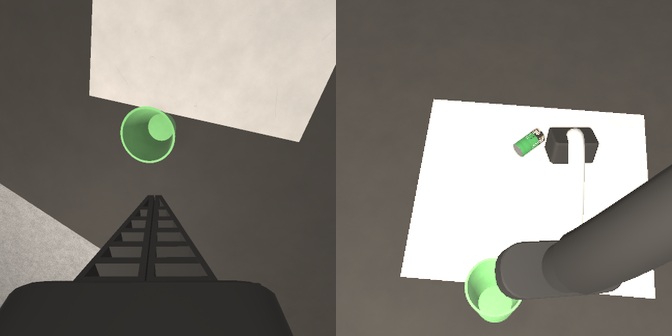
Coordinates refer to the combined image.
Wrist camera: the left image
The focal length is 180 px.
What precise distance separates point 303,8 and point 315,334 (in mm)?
661

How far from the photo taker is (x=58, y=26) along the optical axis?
31.2 cm

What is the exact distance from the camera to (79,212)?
0.439 meters

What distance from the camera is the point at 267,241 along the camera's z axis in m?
0.377

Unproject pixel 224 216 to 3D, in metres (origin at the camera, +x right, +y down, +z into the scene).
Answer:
(0.116, 0.099, 0.374)

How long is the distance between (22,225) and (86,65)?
2.002 metres

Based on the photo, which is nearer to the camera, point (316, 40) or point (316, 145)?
point (316, 40)

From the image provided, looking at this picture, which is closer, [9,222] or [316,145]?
[316,145]

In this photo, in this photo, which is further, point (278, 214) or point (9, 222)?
point (9, 222)

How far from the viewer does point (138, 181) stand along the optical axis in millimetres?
383

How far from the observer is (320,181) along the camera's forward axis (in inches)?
12.58

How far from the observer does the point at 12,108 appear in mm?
379

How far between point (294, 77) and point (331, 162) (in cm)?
15.4

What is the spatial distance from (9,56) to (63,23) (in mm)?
129

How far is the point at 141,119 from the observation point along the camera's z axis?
0.972 ft

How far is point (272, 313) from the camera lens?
62 millimetres

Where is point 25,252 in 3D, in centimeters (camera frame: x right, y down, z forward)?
(-143.9, 85.8, 185.8)
